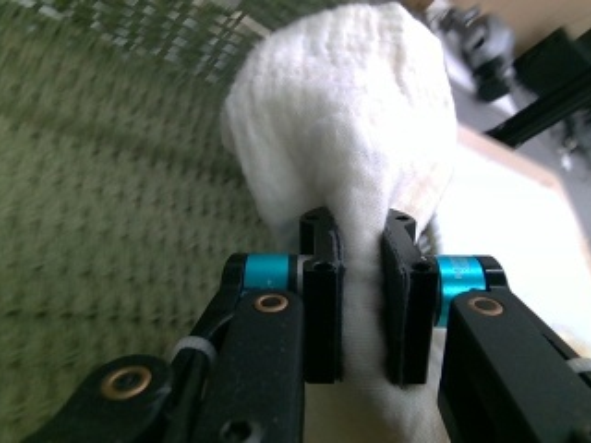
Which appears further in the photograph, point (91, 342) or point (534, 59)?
point (534, 59)

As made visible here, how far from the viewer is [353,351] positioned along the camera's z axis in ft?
0.285

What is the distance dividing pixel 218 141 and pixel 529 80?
2.946 metres

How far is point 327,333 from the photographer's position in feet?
0.265

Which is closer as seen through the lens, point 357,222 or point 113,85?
point 357,222

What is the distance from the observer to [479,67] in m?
2.386

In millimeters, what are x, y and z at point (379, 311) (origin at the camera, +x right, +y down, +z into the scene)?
(19, 20, 90)

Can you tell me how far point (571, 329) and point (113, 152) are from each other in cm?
54.2

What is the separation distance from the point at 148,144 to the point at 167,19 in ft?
0.278

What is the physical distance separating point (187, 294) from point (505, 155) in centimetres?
54.5

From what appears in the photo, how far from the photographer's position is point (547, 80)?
2539 millimetres

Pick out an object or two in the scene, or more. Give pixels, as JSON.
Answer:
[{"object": "white cloth", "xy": [349, 137]}]

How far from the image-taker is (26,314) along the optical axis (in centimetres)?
19.1

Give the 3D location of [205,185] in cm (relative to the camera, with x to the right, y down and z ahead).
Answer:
(-6.0, -2.4, 27.3)

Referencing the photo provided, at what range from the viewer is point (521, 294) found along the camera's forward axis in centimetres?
45.3

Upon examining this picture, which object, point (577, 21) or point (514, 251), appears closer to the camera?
point (514, 251)

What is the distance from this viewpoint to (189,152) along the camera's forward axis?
10.95 inches

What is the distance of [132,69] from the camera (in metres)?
0.282
